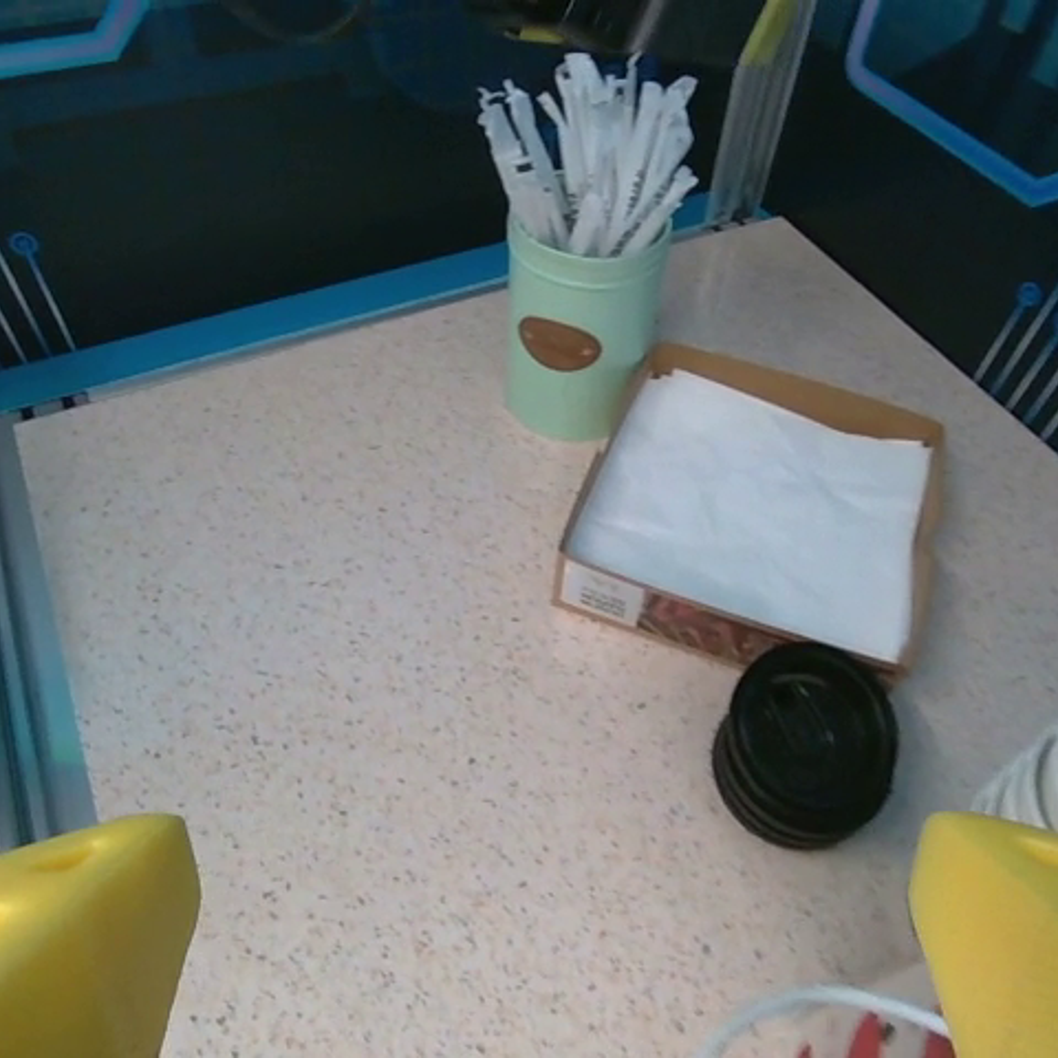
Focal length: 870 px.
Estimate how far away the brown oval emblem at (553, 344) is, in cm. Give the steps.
Real span ≈ 5.4 cm
Edge pixels: (520, 335), (596, 357)
Span in pixels = √((596 - 520)² + (357 - 335)²) = 79 px
Depth = focal length · real span / span in pixels = 870 · 5.4 / 79 = 59.5 cm
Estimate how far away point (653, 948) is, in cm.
42.9
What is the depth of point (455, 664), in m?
0.52
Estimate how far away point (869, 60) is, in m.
0.71
